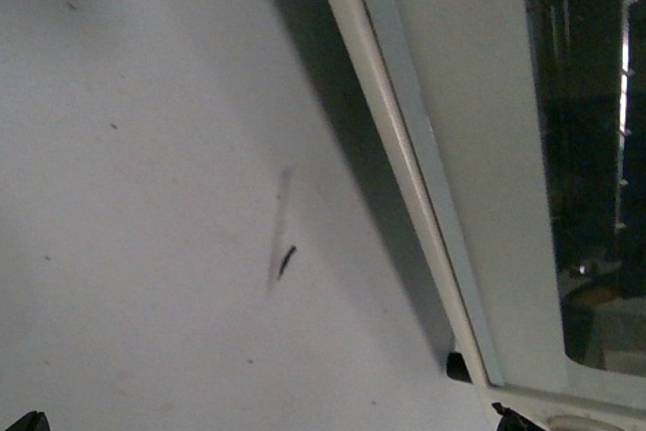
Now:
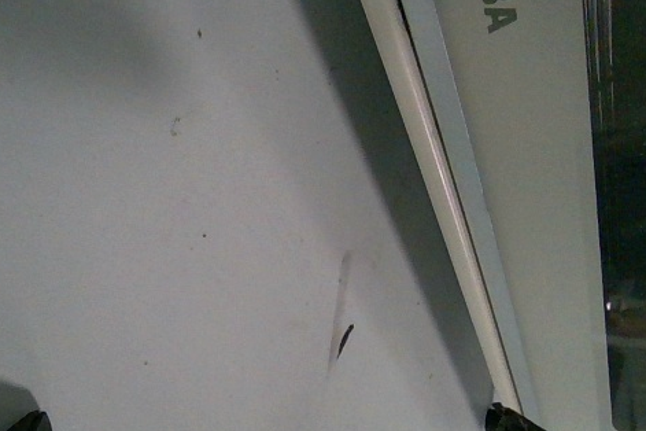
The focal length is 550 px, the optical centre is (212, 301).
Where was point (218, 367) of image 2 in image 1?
[136, 272]
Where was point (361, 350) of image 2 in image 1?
[305, 275]
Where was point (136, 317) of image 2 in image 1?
[33, 206]
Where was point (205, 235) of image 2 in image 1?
[114, 126]
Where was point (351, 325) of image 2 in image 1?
[293, 247]
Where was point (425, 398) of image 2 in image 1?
[380, 335]
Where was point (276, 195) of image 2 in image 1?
[199, 94]
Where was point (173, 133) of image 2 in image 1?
[70, 7]
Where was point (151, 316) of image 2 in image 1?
[51, 206]
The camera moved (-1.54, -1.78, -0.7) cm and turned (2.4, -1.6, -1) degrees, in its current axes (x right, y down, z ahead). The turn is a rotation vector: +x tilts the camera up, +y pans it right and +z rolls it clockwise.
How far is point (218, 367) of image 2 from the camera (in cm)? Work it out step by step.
Match in image 1: (136, 272)
Lens distortion: small
With the camera's turn undone = (136, 272) rotated by (-2.4, 1.6, 1) degrees = (152, 294)
Parallax in y = 294 - 367 = -73 px
Pixels from centre = 294 - 301 = -7 px
Depth = (focal length * move down - pixels from centre * move ahead) / parallax = (550 * (-1.78) - (-7) * (-0.7)) / (-73) = (-979 - 4.9) / (-73) = -983.9 / (-73) = 13.5 cm
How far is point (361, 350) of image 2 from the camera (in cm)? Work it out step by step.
Match in image 1: (305, 275)
Lens distortion: small
With the camera's turn undone = (305, 275) rotated by (-2.4, 1.6, 1) degrees = (321, 300)
Parallax in y = 300 - 350 = -50 px
Pixels from centre = 300 - 301 = -1 px
Depth = (focal length * move down - pixels from centre * move ahead) / parallax = (550 * (-1.78) - (-1) * (-0.7)) / (-50) = (-979 - 0.7) / (-50) = -979.7 / (-50) = 19.6 cm
